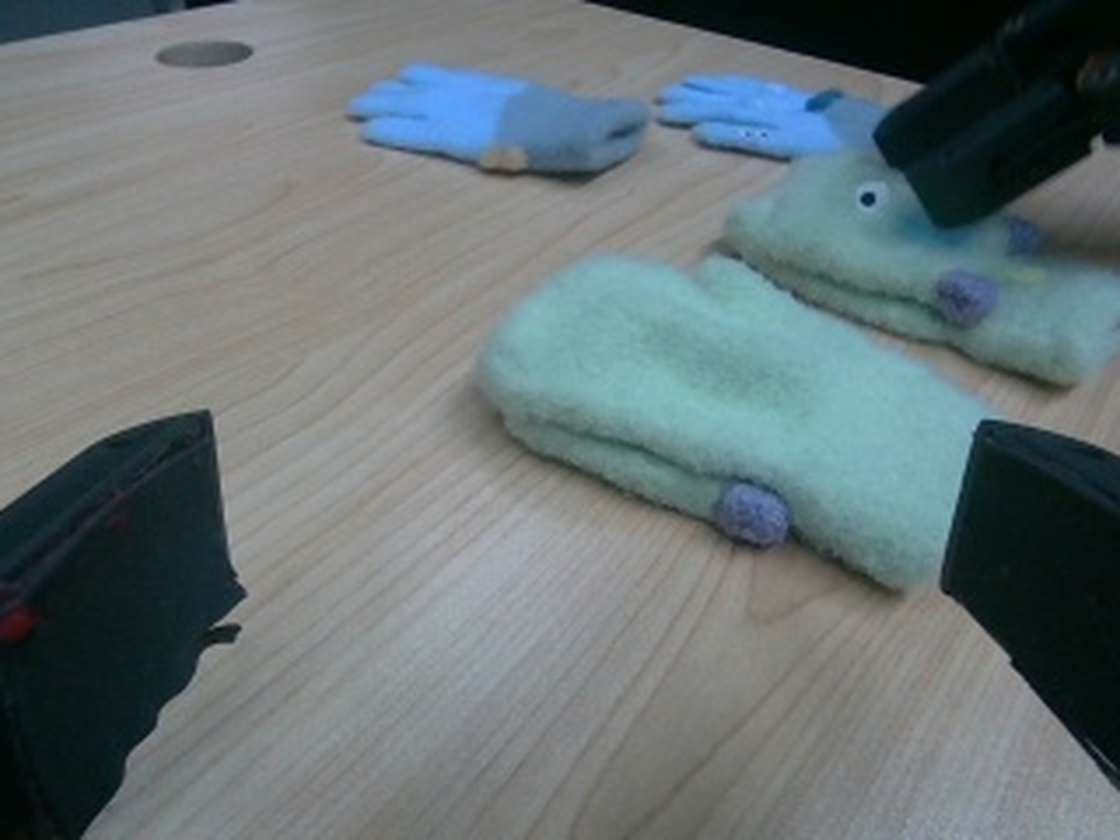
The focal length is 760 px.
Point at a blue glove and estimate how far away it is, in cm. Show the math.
Pixel: (491, 120)
Endpoints: (355, 100), (639, 145)
Span in pixels = sqrt((639 - 355)^2 + (145 - 100)^2) = 288 px
Physical span: about 12.8 cm
Depth = focal length * physical span / span in pixels = 760 * 12.8 / 288 = 33.8 cm
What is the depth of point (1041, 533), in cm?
7.4
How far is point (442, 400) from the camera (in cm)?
19.4
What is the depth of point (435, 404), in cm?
19.3
